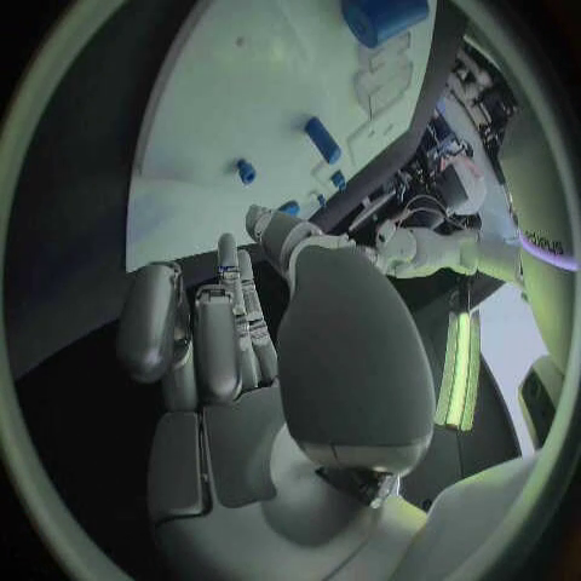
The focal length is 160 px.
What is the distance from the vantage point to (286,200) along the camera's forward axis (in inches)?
9.73

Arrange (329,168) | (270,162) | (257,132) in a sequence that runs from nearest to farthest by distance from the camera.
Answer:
1. (257,132)
2. (270,162)
3. (329,168)

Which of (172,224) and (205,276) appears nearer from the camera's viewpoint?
(172,224)

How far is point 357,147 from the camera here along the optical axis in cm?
20.8

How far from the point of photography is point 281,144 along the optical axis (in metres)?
0.136

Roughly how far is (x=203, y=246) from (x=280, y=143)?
14.8 centimetres

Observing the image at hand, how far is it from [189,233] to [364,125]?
257mm

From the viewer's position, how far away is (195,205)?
0.436 feet

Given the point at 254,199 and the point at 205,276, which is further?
the point at 205,276

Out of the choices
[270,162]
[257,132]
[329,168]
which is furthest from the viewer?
[329,168]

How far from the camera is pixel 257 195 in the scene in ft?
0.615

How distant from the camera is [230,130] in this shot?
92 mm

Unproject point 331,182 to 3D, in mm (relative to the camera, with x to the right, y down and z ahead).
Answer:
(85, -167, 281)

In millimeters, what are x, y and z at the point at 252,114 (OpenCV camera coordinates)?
(-25, -102, 91)

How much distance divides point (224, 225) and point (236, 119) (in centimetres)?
12.6

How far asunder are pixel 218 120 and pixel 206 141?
14 mm

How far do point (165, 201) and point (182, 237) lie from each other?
0.061 meters

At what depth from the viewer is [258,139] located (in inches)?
4.52

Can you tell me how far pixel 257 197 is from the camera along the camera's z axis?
0.193m

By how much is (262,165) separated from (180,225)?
9.6 cm

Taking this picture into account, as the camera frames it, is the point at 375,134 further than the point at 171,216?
Yes

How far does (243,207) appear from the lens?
194mm

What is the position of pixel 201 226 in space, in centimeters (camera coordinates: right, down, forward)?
(-9.8, -5.9, 16.9)
